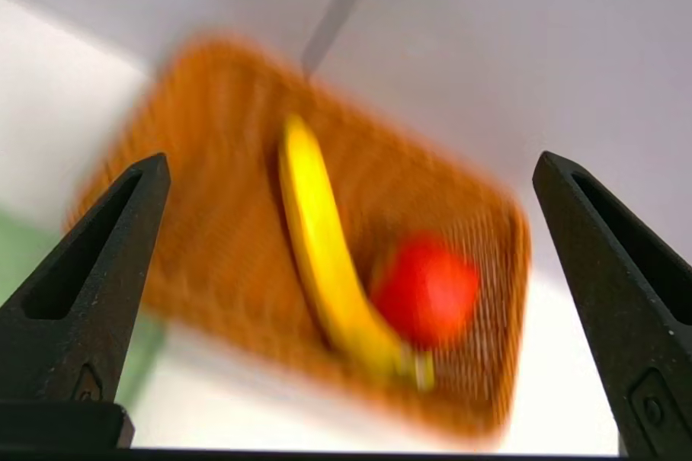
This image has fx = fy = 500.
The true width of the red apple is 0.065 m.
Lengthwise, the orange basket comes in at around 0.283 m.
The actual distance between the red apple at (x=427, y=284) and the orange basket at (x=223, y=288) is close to 0.141 m.
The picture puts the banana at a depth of 0.321 m.
